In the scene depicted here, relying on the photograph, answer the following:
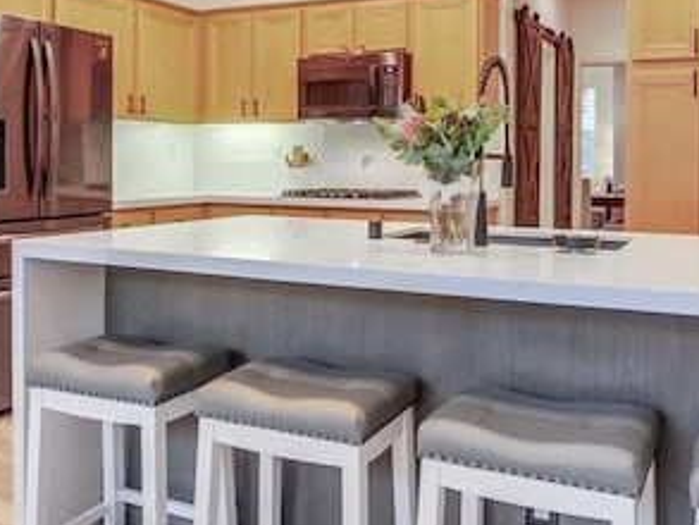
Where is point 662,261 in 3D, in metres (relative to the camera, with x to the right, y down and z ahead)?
(0.76, 0.00, 1.86)

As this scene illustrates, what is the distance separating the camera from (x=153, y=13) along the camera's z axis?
207 inches

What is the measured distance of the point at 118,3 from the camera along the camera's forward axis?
197 inches

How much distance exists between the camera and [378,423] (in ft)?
5.92

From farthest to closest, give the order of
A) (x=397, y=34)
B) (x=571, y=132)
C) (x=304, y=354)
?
(x=571, y=132)
(x=397, y=34)
(x=304, y=354)

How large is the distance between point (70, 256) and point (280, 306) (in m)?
0.58

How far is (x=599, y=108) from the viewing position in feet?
31.4

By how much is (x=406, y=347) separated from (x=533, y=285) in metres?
0.59

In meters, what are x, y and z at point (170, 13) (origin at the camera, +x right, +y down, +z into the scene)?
(-1.23, -1.73, 5.39)

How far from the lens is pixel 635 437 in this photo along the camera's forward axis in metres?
1.54

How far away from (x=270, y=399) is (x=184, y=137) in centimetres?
449

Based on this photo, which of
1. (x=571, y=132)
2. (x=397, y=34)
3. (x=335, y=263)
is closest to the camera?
(x=335, y=263)

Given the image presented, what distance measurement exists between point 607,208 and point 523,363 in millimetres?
6902

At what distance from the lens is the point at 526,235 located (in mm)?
2486

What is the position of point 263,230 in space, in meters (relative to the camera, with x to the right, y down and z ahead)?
(-0.28, -0.12, 2.71)

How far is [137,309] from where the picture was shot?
2.56 meters

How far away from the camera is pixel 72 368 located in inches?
83.7

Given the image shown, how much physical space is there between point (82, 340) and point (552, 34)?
200 inches

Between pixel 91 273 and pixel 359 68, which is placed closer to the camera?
pixel 91 273

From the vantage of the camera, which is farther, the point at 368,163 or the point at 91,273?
the point at 368,163

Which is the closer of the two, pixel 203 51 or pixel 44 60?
pixel 44 60

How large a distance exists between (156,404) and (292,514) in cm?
57

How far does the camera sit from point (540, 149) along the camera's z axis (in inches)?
248
